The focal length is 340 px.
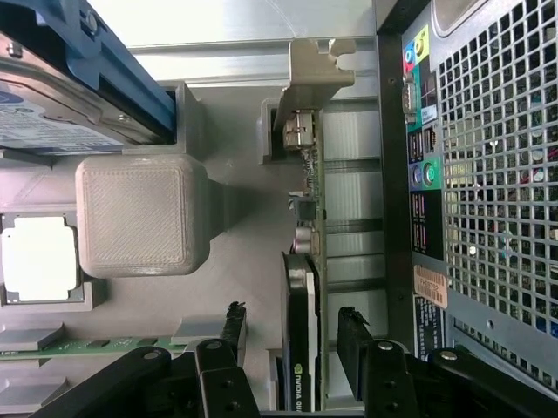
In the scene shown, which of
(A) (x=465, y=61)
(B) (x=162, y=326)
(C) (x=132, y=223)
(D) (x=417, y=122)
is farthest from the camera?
(B) (x=162, y=326)

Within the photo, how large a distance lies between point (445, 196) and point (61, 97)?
165 millimetres

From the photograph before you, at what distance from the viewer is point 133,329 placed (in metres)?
0.220

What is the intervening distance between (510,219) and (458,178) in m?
0.038

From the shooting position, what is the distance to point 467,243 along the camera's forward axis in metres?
0.153

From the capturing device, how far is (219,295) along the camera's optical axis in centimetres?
22.2

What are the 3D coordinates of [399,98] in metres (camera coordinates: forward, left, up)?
(0.205, -0.073, 0.069)

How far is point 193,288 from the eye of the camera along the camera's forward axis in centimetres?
22.1

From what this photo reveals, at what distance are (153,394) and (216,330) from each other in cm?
12.0

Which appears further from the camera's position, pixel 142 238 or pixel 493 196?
pixel 493 196

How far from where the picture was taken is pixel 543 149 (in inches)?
4.27

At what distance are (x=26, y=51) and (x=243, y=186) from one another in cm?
14.8

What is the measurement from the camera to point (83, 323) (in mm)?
218

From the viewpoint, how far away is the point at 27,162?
195mm

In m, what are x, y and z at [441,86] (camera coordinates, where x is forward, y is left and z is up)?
(0.167, -0.080, 0.062)

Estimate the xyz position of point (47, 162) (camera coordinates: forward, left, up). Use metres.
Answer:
(0.208, 0.141, 0.031)

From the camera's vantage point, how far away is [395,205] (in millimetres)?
209

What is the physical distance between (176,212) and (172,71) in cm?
17.5

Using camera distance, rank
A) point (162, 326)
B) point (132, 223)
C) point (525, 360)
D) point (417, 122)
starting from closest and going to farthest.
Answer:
point (132, 223) → point (525, 360) → point (417, 122) → point (162, 326)

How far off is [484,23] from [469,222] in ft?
0.266

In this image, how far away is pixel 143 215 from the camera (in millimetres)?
78

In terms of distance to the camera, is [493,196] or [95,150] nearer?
[493,196]
